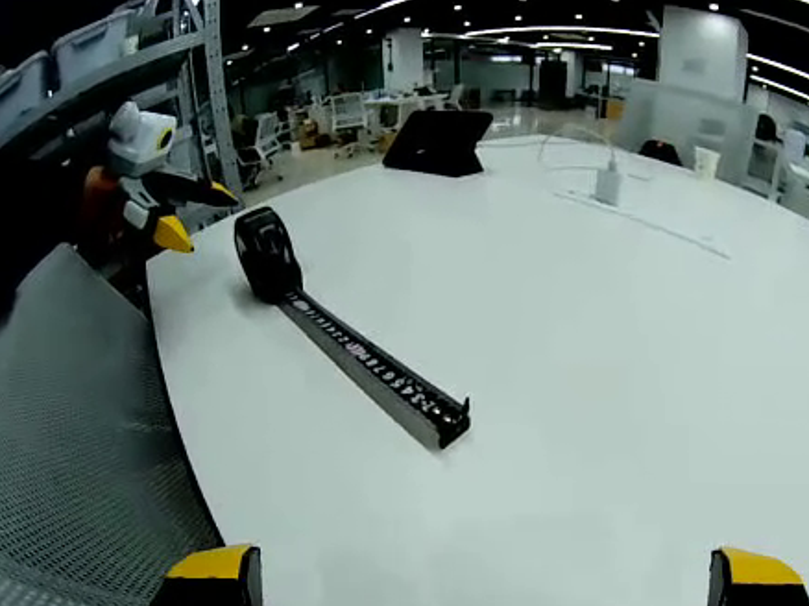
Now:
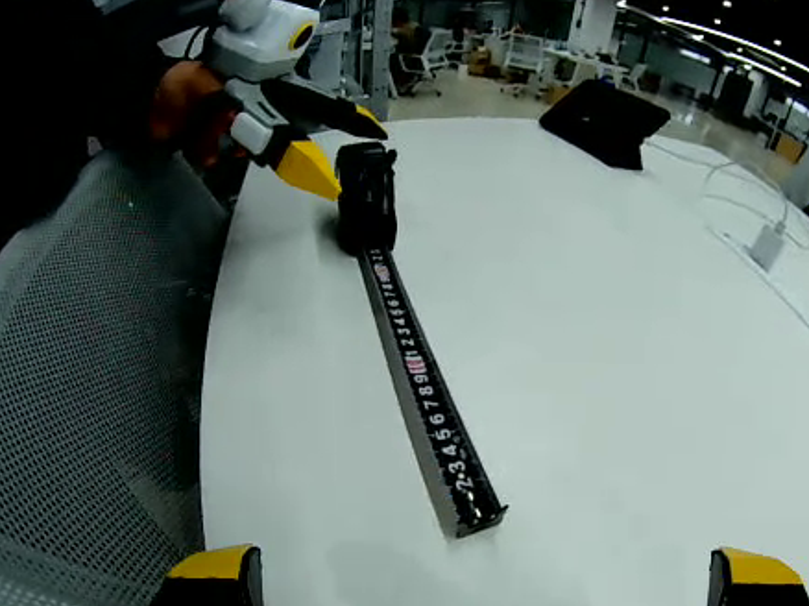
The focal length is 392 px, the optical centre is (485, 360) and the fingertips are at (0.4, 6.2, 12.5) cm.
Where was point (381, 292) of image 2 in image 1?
[308, 319]
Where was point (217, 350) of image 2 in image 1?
[181, 400]
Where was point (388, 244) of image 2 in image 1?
[298, 285]
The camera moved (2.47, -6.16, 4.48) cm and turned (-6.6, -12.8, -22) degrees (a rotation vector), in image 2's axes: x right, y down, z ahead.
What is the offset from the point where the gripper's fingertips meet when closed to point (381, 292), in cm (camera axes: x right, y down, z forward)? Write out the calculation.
In image 1: (308, 319)
Lens distortion: too large to triangulate
Estimated depth: about 26.6 cm
Right of the camera: about -7.3 cm
Down from the camera: about -4.7 cm
From the fingertips = (right, down, depth) - fingertips = (-7.3, -4.7, 26.6) - (0.4, 6.2, 12.5) = (-7.7, -10.9, 14.1) cm
Between the fingers? no
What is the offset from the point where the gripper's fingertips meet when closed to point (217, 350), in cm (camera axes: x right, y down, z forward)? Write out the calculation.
In image 1: (181, 400)
Lens distortion: too large to triangulate
Estimated depth: about 22.6 cm
Right of the camera: about -18.6 cm
Down from the camera: about -0.7 cm
From the fingertips = (right, down, depth) - fingertips = (-18.6, -0.7, 22.6) - (0.4, 6.2, 12.5) = (-19.0, -6.9, 10.1) cm
Between the fingers? no
